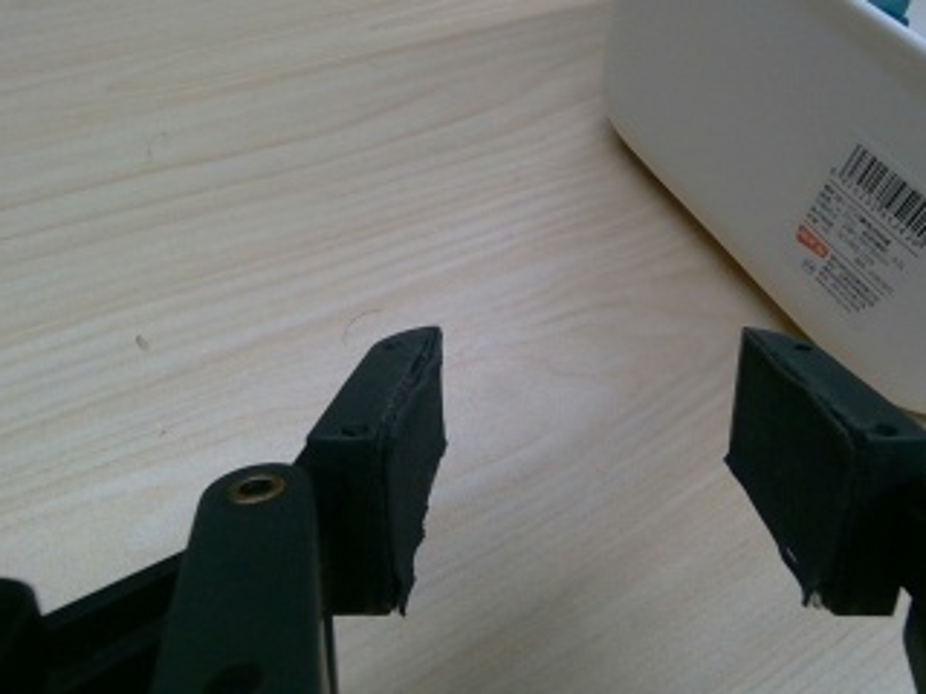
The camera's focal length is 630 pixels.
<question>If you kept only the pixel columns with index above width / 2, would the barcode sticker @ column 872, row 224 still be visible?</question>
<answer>yes</answer>
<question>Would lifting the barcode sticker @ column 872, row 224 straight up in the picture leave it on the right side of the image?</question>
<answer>yes</answer>
